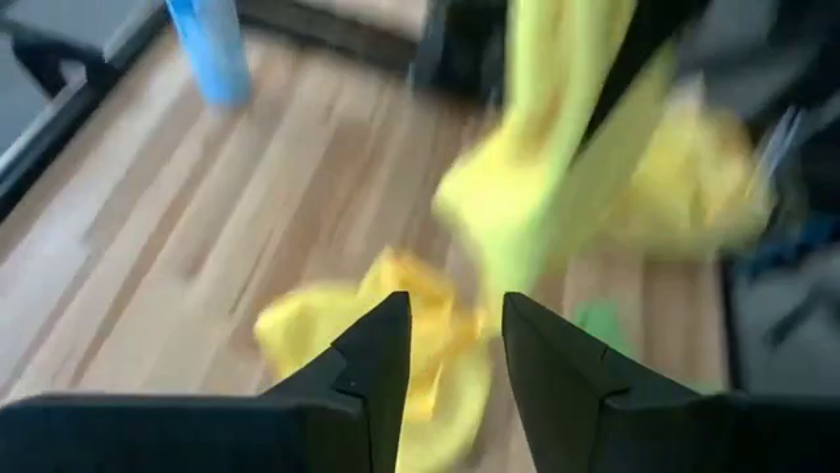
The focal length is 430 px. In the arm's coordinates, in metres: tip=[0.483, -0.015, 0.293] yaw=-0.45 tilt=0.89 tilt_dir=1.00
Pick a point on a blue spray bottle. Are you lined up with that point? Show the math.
Blue spray bottle: at (197, 26)
Spot straight below the gripper: (384, 435)
Gap right in the image ≈ -0.203 m
Gap up in the image ≈ 0.336 m
Image right, in the arm's axes = (cos(yaw), sin(yaw)) = (cos(-0.45), sin(-0.45)) = (0.900, -0.435)
Image up, in the arm's axes = (-sin(yaw), cos(yaw)) = (0.435, 0.900)
Move = gap right × image right + gap up × image up = -0.203 × (0.900, -0.435) + 0.336 × (0.435, 0.900) = (-0.037, 0.391) m
New position = tip + move = (0.483, -0.015) + (-0.037, 0.391) = (0.446, 0.376) m
Distance to move = √((-0.037)² + 0.391²) = 0.393 m
Lined up (within 0.02 m)? 0.393 ≥ 0.02, so no
